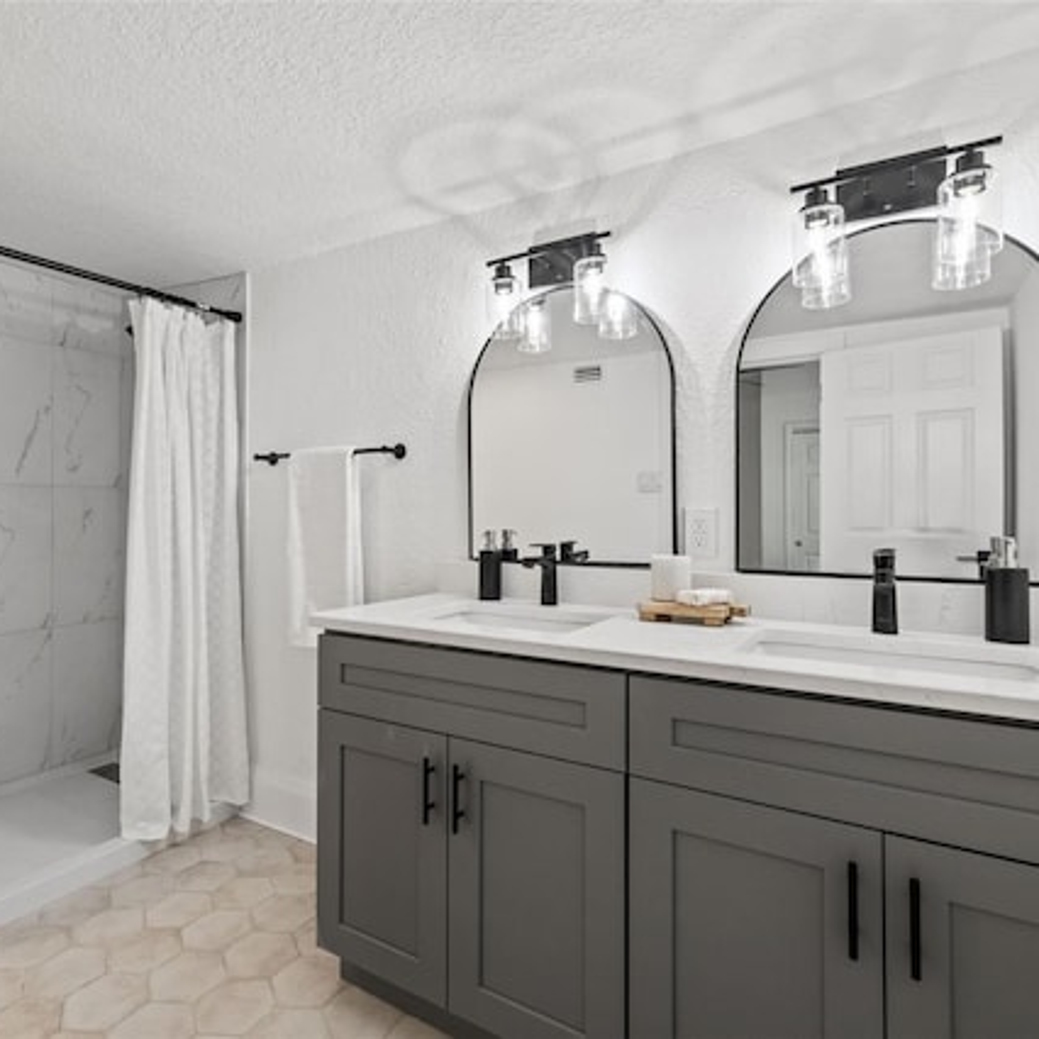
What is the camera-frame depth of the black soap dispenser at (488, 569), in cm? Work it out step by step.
Opposite edges: (489, 529), (489, 601)
Physical size across the view ≈ 22.1 cm
Apparent size = 601 - 529 = 72 px
Focal length ≈ 720 px
Distance from the camera = focal length · physical size / apparent size = 720 · 22.1 / 72 = 221.0 cm
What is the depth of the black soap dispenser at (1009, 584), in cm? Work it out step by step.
Opposite edges: (1005, 536), (1007, 644)
Physical size across the view ≈ 22.2 cm
Apparent size = √((1007 - 1005)² + (644 - 536)²) = 108 px
Distance from the camera = focal length · physical size / apparent size = 720 · 22.2 / 108 = 148.0 cm
